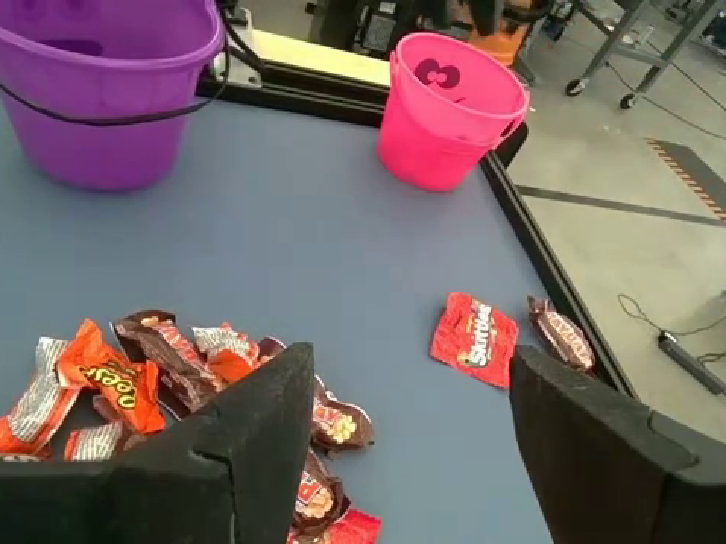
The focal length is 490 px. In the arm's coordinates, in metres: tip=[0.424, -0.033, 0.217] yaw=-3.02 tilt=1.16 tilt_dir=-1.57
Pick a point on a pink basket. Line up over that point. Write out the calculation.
Pink basket: at (432, 164)
Where the gripper would land: below the image
Offset right in the image ~ 0.106 m
Offset up in the image ~ 0.386 m
Image right, in the arm's axes = (cos(yaw), sin(yaw)) = (cos(-3.02), sin(-3.02)) = (-0.993, -0.121)
Image up, in the arm's axes = (-sin(yaw), cos(yaw)) = (0.121, -0.993)
Move = offset right * image right + offset up * image up = 0.106 * (-0.993, -0.121) + 0.386 * (0.121, -0.993) = (-0.059, -0.396) m
Target = tip + move = (0.424, -0.033) + (-0.059, -0.396) = (0.365, -0.429) m
Distance to move = sqrt((-0.059)**2 + (-0.396)**2) = 0.400 m
Already lined up (within 0.02 m)? 0.400 >= 0.02, so no
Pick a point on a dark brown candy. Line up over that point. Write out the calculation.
Dark brown candy: at (564, 336)
Where the gripper would land: below the image
Offset right in the image ~ 0.231 m
Offset up in the image ~ 0.211 m
Image right, in the arm's axes = (cos(yaw), sin(yaw)) = (cos(-3.02), sin(-3.02)) = (-0.993, -0.121)
Image up, in the arm's axes = (-sin(yaw), cos(yaw)) = (0.121, -0.993)
Move = offset right * image right + offset up * image up = 0.231 * (-0.993, -0.121) + 0.211 * (0.121, -0.993) = (-0.204, -0.237) m
Target = tip + move = (0.424, -0.033) + (-0.204, -0.237) = (0.220, -0.270) m
Distance to move = sqrt((-0.204)**2 + (-0.237)**2) = 0.313 m
Already lined up (within 0.02 m)? 0.313 >= 0.02, so no
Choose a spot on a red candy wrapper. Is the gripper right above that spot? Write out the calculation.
Red candy wrapper: at (476, 336)
Where the gripper would land: below the image
Offset right in the image ~ 0.145 m
Offset up in the image ~ 0.197 m
Image right, in the arm's axes = (cos(yaw), sin(yaw)) = (cos(-3.02), sin(-3.02)) = (-0.993, -0.121)
Image up, in the arm's axes = (-sin(yaw), cos(yaw)) = (0.121, -0.993)
Move = offset right * image right + offset up * image up = 0.145 * (-0.993, -0.121) + 0.197 * (0.121, -0.993) = (-0.120, -0.213) m
Target = tip + move = (0.424, -0.033) + (-0.120, -0.213) = (0.304, -0.246) m
Distance to move = sqrt((-0.120)**2 + (-0.213)**2) = 0.244 m
Lined up (within 0.02 m)? 0.244 >= 0.02, so no
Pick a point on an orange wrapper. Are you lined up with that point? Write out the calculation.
Orange wrapper: at (94, 365)
Where the gripper would land: below the image
Offset right in the image ~ -0.119 m
Offset up in the image ~ 0.092 m
Image right, in the arm's axes = (cos(yaw), sin(yaw)) = (cos(-3.02), sin(-3.02)) = (-0.993, -0.121)
Image up, in the arm's axes = (-sin(yaw), cos(yaw)) = (0.121, -0.993)
Move = offset right * image right + offset up * image up = -0.119 * (-0.993, -0.121) + 0.092 * (0.121, -0.993) = (0.129, -0.077) m
Target = tip + move = (0.424, -0.033) + (0.129, -0.077) = (0.553, -0.110) m
Distance to move = sqrt(0.129**2 + (-0.077)**2) = 0.150 m
Lined up (within 0.02 m)? 0.150 >= 0.02, so no
